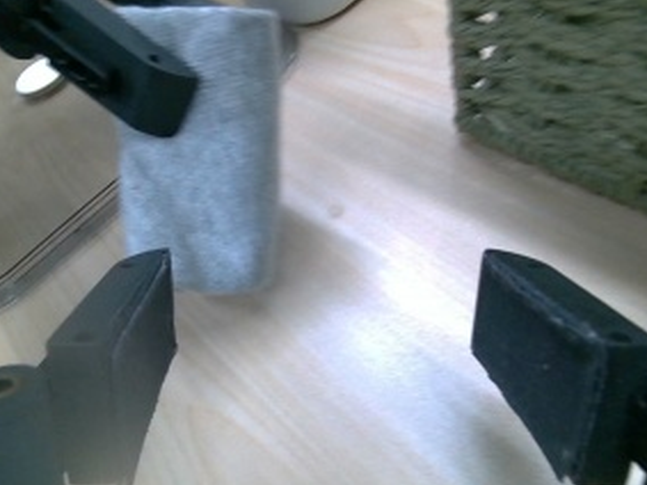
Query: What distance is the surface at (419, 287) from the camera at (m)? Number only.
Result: 0.152
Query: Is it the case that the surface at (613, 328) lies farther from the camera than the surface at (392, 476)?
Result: No.
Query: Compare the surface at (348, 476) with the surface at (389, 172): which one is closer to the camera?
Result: surface at (348, 476)
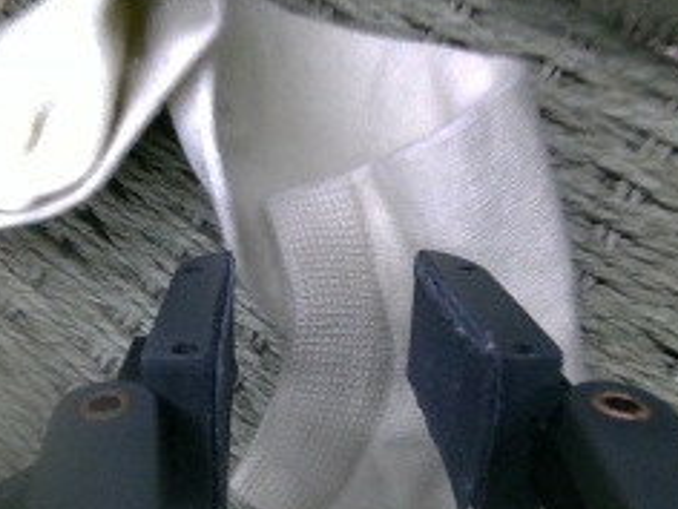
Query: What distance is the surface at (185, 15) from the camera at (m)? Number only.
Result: 0.105
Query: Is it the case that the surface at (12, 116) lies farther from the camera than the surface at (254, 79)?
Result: No.
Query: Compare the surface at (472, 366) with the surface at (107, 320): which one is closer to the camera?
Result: surface at (472, 366)
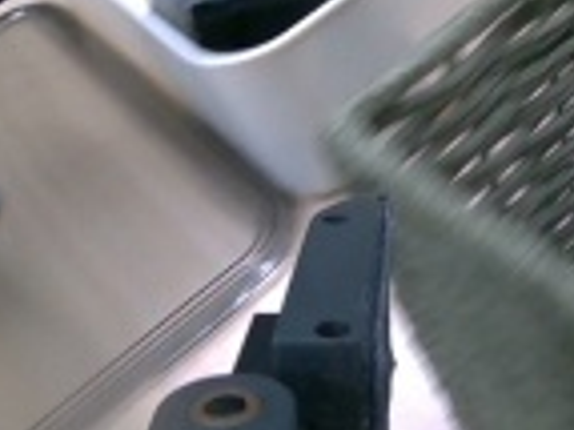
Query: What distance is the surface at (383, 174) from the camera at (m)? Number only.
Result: 0.157
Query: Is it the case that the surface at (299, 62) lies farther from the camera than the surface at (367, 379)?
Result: Yes.
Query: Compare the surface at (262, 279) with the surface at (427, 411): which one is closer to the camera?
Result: surface at (427, 411)
